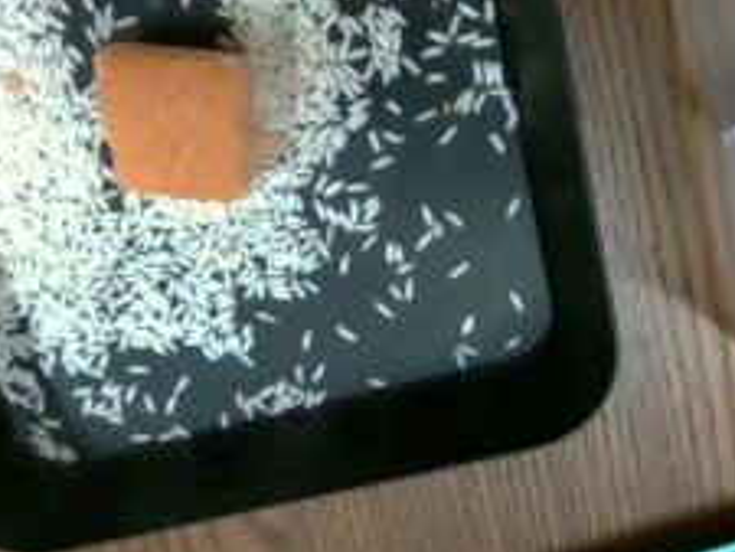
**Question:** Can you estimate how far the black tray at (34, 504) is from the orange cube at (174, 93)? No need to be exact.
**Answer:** Best guess: 13cm.

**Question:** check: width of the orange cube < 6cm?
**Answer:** Yes

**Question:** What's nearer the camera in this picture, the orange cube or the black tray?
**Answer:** It's the orange cube.

